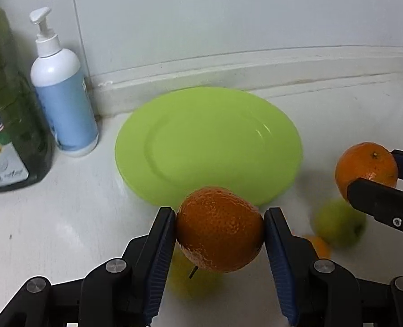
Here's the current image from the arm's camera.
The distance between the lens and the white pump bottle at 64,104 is 27 centimeters.
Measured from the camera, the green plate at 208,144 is 34 centimeters away.
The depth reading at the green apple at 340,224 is 22 centimeters.
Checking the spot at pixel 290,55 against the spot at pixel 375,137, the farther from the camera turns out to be the spot at pixel 290,55.
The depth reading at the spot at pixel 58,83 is 25 centimeters.
